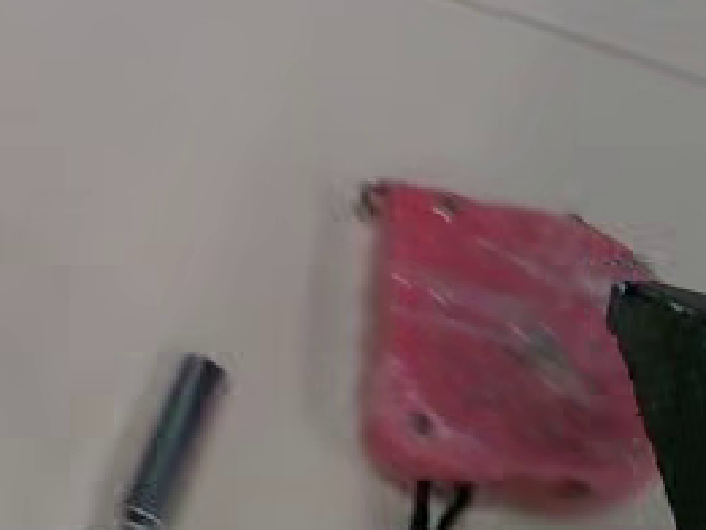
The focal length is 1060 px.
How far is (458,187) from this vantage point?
0.227 metres

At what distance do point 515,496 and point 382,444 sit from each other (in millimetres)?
25

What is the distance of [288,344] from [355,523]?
0.036 meters

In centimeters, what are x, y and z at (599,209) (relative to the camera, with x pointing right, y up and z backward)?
(5.0, 1.2, -23.0)

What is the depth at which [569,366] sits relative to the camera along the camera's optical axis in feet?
0.652

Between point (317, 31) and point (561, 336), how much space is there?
9.5cm

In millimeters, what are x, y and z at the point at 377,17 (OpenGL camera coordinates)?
(5, 59, -252)

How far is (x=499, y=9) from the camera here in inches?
10.19

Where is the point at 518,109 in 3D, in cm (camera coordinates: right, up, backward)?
(3.6, 3.5, -24.2)

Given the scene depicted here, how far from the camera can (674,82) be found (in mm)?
254

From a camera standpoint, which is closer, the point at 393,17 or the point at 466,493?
the point at 466,493

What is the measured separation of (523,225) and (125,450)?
9.0cm

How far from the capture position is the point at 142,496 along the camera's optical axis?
0.183 metres

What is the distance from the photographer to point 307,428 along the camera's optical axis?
19.5 centimetres

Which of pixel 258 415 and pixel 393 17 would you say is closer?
pixel 258 415

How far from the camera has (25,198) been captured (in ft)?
0.690

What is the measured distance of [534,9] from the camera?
26.0 cm

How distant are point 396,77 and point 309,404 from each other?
0.084m

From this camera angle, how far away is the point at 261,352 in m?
0.201

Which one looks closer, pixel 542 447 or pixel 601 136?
pixel 542 447

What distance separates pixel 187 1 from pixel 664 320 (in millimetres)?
173
